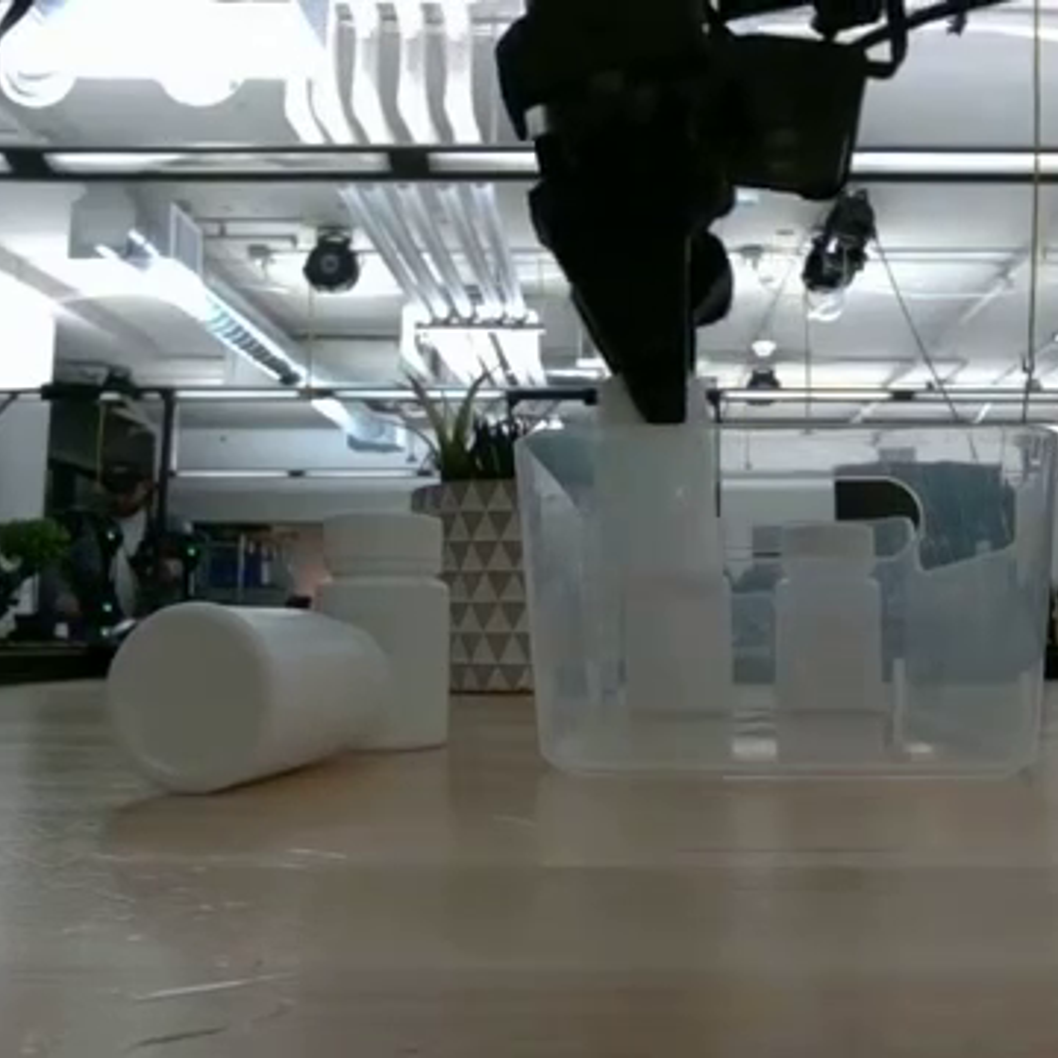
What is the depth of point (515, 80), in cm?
24.6
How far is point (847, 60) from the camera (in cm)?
31.5
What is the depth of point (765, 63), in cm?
31.6
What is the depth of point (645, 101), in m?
0.315
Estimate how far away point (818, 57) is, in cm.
31.5
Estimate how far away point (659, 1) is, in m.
0.246
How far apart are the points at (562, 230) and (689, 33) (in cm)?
7.3
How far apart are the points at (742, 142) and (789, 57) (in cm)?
3.2
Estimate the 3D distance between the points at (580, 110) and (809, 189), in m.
0.092
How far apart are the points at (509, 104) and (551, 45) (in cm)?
1.8
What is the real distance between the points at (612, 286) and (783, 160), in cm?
9.2
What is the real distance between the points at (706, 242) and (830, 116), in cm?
8.9
